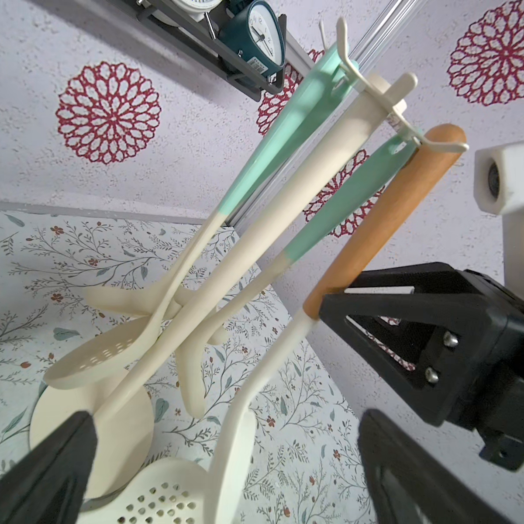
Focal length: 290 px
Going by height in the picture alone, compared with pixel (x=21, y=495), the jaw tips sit higher.
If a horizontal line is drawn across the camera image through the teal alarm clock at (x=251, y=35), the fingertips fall below it.
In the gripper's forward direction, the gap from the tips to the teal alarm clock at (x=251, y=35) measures 39 centimetres.
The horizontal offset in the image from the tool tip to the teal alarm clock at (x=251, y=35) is 2 centimetres to the right.
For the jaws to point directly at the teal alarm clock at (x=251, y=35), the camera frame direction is up.
